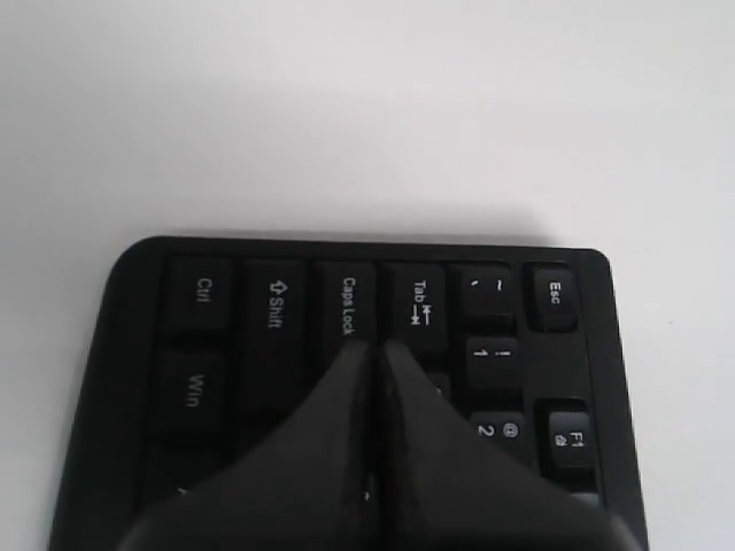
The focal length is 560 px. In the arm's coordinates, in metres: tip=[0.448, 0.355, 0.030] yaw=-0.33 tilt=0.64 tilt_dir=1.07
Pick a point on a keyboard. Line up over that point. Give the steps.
Keyboard: pixel (218, 332)
Spot straight below the gripper: (349, 411)
Gap right in the image ≈ -0.036 m
Gap up in the image ≈ 0.019 m
Image right, in the arm's axes = (cos(yaw), sin(yaw)) = (cos(-0.33), sin(-0.33)) = (0.946, -0.324)
Image up, in the arm's axes = (-sin(yaw), cos(yaw)) = (0.324, 0.946)
Move = gap right × image right + gap up × image up = -0.036 × (0.946, -0.324) + 0.019 × (0.324, 0.946) = (-0.028, 0.030) m
Target = tip + move = (0.448, 0.355) + (-0.028, 0.030) = (0.420, 0.385) m
Length of the move = √((-0.028)² + 0.030²) = 0.041 m
Lined up already (within 0.02 m)? 0.041 ≥ 0.02, so no
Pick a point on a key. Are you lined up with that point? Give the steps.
Key: pixel (200, 281)
Spot straight below the gripper: (349, 411)
Gap right in the image ≈ -0.042 m
Gap up in the image ≈ 0.032 m
Image right, in the arm's axes = (cos(yaw), sin(yaw)) = (cos(-0.33), sin(-0.33)) = (0.946, -0.324)
Image up, in the arm's axes = (-sin(yaw), cos(yaw)) = (0.324, 0.946)
Move = gap right × image right + gap up × image up = -0.042 × (0.946, -0.324) + 0.032 × (0.324, 0.946) = (-0.029, 0.044) m
Target = tip + move = (0.448, 0.355) + (-0.029, 0.044) = (0.419, 0.399) m
Length of the move = √((-0.029)² + 0.044²) = 0.053 m
Lined up (within 0.02 m)? 0.053 ≥ 0.02, so no
